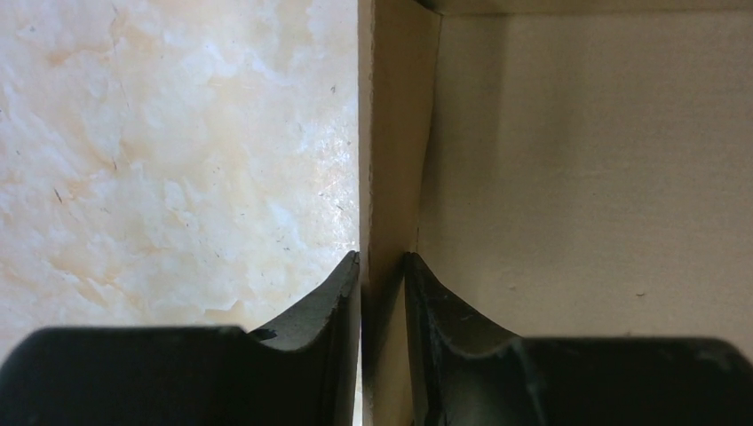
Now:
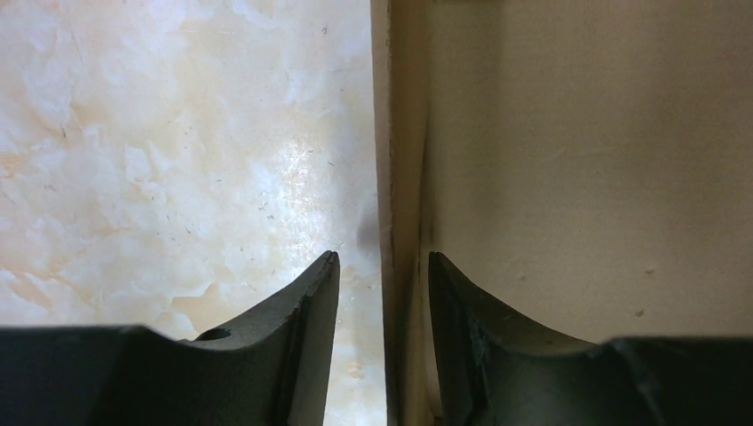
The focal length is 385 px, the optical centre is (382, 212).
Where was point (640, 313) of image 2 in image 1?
hidden
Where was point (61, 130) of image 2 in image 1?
[113, 163]
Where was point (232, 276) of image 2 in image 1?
[254, 296]
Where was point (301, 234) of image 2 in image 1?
[313, 265]
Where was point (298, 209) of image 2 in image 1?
[310, 243]
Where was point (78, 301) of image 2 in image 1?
[129, 304]
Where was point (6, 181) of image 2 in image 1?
[71, 202]
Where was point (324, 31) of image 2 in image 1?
[333, 90]
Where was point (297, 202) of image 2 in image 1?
[310, 238]
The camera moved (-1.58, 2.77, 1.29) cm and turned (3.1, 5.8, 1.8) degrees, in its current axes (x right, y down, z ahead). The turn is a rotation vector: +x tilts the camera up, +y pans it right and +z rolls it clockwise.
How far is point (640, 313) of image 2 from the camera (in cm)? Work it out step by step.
In image 1: hidden, so can't triangulate
Estimated depth ≈ 14.9 cm
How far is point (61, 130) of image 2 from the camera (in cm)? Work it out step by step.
In image 1: (113, 163)
Lens distortion: small
With the camera's turn undone = (113, 163) rotated by (-3.1, -5.8, -1.8) degrees = (51, 191)
Parallax in y = 191 − 130 = 61 px
Pixels from centre = 191 − 212 = -21 px
Depth = (focal length × move down − pixels from centre × move ahead) ÷ parallax = (385 × 2.77 − (-21) × 1.29) ÷ 61 = (1066.45 − (-27.09)) ÷ 61 = 1093.54 ÷ 61 = 17.9 cm
